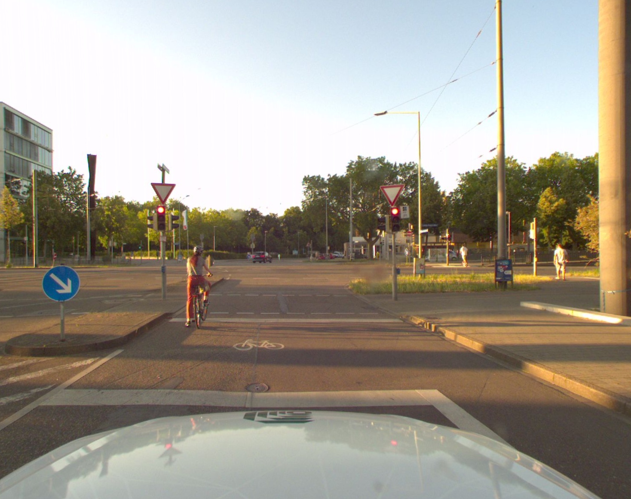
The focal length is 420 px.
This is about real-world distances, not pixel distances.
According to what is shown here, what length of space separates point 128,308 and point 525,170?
7278 centimetres

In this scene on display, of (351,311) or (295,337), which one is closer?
(295,337)

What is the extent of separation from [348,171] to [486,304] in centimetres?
5842

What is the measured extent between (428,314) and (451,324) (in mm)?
1731

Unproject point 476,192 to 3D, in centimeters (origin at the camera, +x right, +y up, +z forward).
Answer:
(2437, 864, 6790)

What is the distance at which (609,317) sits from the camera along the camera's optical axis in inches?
366

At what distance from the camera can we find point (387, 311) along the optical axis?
12139 mm

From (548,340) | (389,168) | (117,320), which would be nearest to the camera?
(548,340)

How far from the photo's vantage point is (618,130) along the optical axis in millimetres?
10015

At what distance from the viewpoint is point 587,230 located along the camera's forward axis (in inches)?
432

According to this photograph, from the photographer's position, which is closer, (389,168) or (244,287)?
(244,287)

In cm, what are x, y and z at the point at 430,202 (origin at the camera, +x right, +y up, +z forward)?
(1543, 632, 5939)

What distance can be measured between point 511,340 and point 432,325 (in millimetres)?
1984

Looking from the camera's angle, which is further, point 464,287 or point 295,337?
point 464,287

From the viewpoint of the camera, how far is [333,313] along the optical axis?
11.3 metres

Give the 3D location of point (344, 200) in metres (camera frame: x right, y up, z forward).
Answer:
(4.04, 7.37, 64.71)

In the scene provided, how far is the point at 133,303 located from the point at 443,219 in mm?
52953

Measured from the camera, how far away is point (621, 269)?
10009 mm

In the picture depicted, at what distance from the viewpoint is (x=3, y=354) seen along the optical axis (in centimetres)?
611

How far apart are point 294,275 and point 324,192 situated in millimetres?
48814

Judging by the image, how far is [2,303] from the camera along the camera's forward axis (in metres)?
13.7

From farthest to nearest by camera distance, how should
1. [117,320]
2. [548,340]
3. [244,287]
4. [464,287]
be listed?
[244,287]
[464,287]
[117,320]
[548,340]

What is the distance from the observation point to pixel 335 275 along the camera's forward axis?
26948 millimetres
